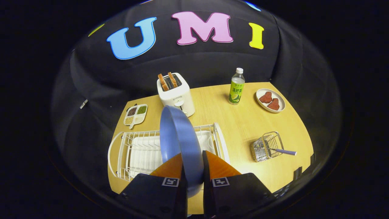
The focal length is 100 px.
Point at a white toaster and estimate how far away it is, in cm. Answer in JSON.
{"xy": [176, 94], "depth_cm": 34.1}
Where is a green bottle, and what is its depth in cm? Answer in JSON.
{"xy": [236, 86], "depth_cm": 40.0}
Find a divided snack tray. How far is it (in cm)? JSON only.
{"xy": [136, 114], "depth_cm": 47.9}
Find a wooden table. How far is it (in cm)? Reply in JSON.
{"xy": [240, 128], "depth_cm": 39.8}
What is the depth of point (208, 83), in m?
0.672
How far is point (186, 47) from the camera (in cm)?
43.1
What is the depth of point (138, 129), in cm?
43.1
